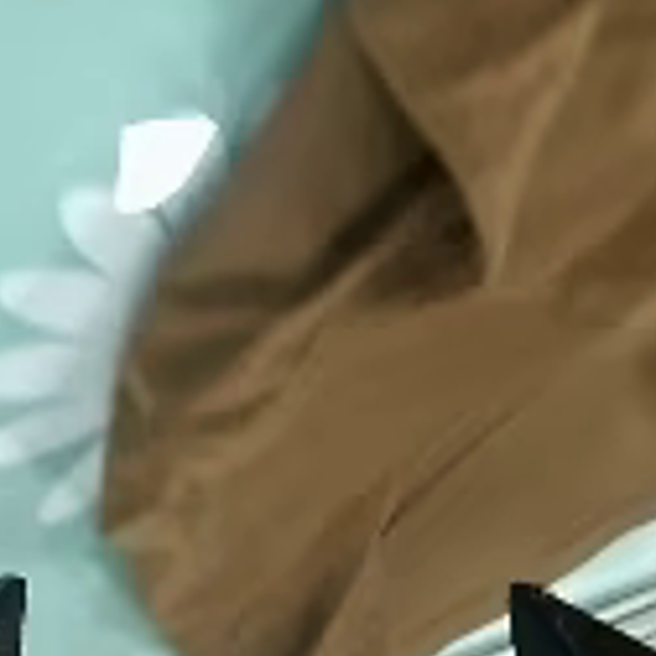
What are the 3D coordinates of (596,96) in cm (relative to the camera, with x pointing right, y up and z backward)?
(5.6, 4.8, -26.8)

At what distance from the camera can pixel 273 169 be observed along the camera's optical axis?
0.791 ft

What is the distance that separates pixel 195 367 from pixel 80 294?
0.098ft

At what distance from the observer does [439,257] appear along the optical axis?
0.891 feet

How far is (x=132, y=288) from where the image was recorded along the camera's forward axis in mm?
245

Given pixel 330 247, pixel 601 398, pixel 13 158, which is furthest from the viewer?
pixel 601 398

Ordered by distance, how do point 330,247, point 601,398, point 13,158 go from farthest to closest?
point 601,398, point 330,247, point 13,158

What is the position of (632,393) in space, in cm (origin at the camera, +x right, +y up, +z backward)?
(8.6, -1.8, -35.5)

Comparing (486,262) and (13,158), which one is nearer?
(13,158)

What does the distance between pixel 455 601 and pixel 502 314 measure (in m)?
0.115

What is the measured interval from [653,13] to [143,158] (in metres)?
0.110

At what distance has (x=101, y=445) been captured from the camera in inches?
10.52

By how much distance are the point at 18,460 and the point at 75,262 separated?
0.049 metres

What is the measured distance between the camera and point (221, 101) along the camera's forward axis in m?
0.230

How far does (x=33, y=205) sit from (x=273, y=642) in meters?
0.172

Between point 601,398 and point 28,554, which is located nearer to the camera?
point 28,554

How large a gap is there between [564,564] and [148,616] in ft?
0.480

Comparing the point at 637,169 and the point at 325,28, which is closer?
the point at 325,28

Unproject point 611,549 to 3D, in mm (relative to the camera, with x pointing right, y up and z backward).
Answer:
(98, -76, -431)

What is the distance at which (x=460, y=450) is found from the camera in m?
0.338

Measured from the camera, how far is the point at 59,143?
0.217 metres

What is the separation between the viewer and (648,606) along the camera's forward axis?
478 millimetres

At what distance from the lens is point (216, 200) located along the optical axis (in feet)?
0.795
